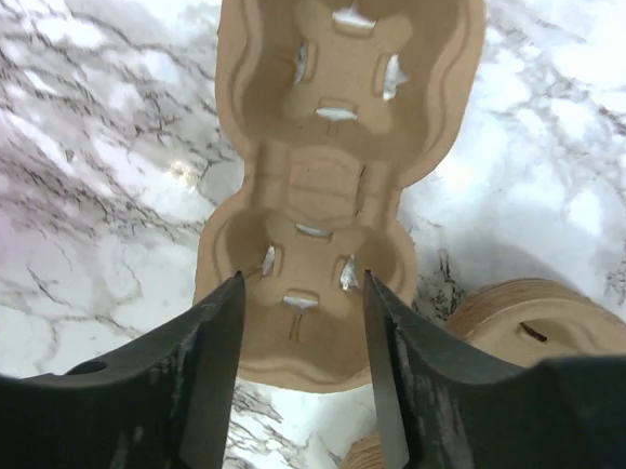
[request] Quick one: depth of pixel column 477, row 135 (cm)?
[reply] About 21.8 centimeters
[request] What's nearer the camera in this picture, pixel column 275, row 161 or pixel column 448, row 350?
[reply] Pixel column 448, row 350
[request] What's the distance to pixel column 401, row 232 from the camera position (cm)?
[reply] About 19.5 centimeters
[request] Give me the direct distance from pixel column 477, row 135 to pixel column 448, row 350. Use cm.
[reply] About 16.6 centimeters
